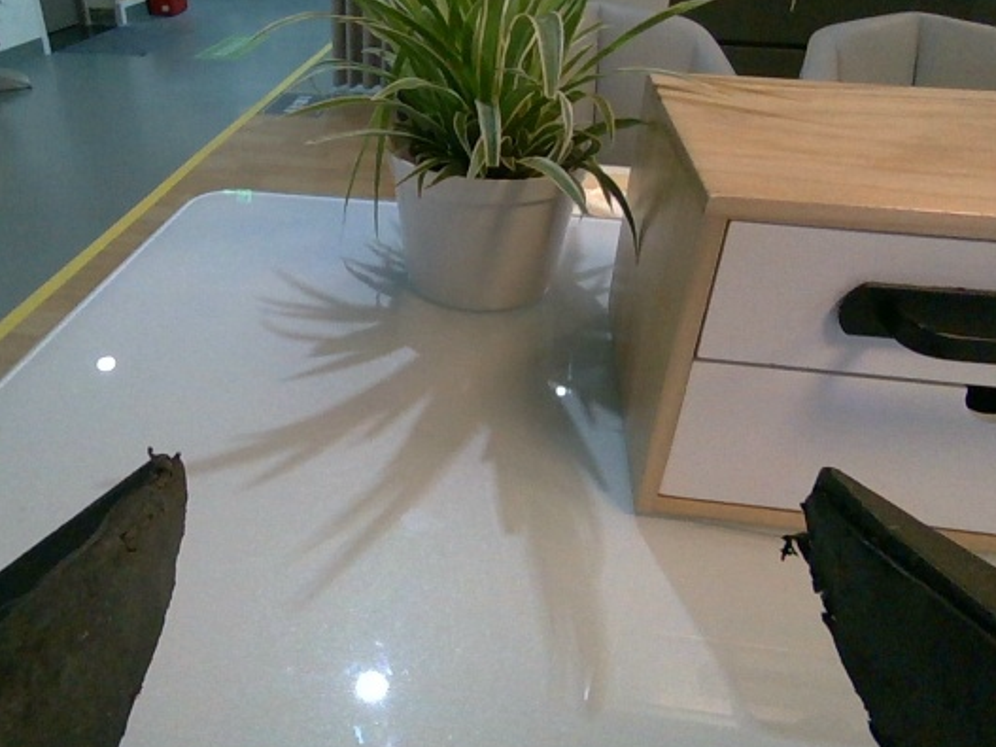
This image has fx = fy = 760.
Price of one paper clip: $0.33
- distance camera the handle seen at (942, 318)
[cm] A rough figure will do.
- Depth: 35 centimetres.
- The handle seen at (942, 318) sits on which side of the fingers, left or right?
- Pretty sure it's right.
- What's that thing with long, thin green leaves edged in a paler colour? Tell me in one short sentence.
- It is a leafy potted plant.
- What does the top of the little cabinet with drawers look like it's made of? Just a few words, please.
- Light-coloured wood
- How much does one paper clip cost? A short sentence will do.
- One paper clip costs $0.33.
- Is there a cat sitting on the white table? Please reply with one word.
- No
